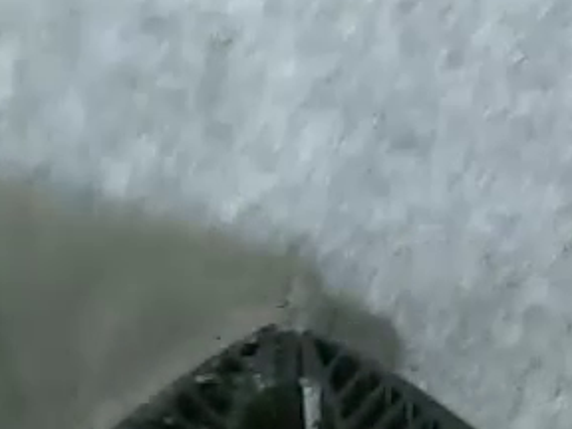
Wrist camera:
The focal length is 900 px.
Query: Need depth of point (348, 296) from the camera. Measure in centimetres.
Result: Somewhere near 16.4 cm.
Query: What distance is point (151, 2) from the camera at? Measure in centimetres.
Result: About 16.9 cm from the camera.
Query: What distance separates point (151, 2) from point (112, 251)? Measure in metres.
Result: The distance is about 0.046 m.
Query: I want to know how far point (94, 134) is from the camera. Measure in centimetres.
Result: I'd say 16.3 cm.
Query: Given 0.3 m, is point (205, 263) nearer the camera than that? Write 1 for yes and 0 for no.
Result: 1
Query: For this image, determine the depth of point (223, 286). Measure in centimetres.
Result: Close to 16.1 cm.
